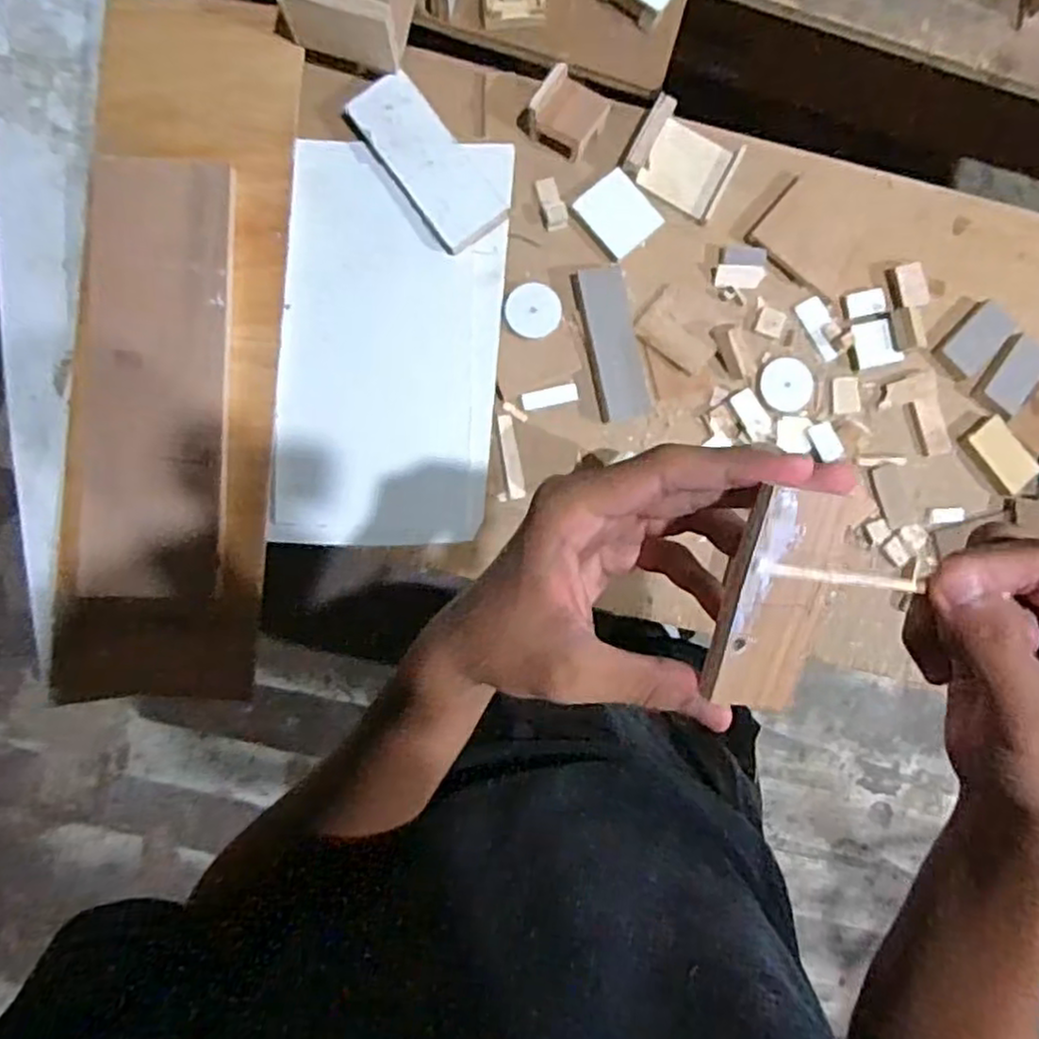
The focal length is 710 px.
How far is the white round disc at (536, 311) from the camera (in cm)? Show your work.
Endpoints: (503, 311), (562, 311)
Actual size ≈ 6.0 cm
Size in pixels = 562 − 503 = 59 px
Distance = focal length × actual size ÷ size in pixels = 710 × 6.0 ÷ 59 = 72.2 cm
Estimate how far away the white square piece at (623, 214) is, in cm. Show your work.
Endpoints: (592, 185), (643, 245)
Actual size ≈ 8.1 cm
Size in pixels = √((643 − 592)² + (245 − 185)²) = 79 px
Distance = focal length × actual size ÷ size in pixels = 710 × 8.1 ÷ 79 = 72.8 cm
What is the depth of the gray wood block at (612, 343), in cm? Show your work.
Endpoints: (595, 267), (629, 422)
Actual size ≈ 16.2 cm
Size in pixels = √((629 − 595)² + (422 − 267)²) = 159 px
Distance = focal length × actual size ÷ size in pixels = 710 × 16.2 ÷ 159 = 72.3 cm
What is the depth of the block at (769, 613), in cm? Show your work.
Endpoints: (797, 491), (746, 706)
Actual size ≈ 7.8 cm
Size in pixels = √((797 − 746)² + (706 − 491)²) = 221 px
Distance = focal length × actual size ÷ size in pixels = 710 × 7.8 ÷ 221 = 25.1 cm
